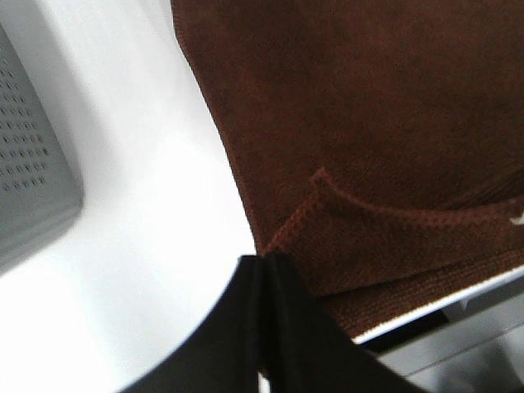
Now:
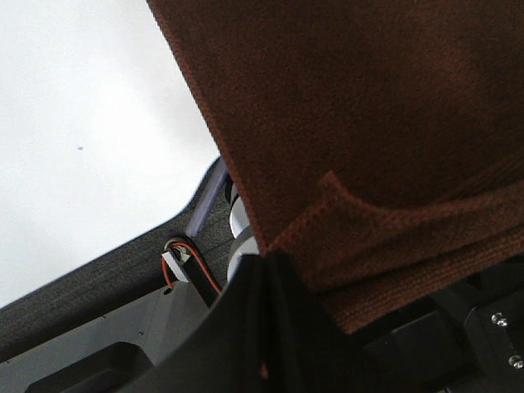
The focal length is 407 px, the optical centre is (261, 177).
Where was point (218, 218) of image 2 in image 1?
hidden
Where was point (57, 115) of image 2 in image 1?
hidden
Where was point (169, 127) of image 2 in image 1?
hidden
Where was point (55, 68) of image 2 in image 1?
[199, 301]
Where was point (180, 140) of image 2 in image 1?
hidden
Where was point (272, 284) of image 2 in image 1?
on the gripper
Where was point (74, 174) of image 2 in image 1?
hidden
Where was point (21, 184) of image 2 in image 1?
hidden
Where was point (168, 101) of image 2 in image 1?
hidden
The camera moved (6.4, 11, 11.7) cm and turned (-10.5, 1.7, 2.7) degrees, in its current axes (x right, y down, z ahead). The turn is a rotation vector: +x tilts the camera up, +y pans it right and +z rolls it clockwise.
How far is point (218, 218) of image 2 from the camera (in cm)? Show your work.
Same point in image 1: hidden, so can't triangulate
Depth ~ 97.5 cm
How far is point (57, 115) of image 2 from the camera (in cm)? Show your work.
Same point in image 1: hidden, so can't triangulate
Depth ~ 25.8 cm
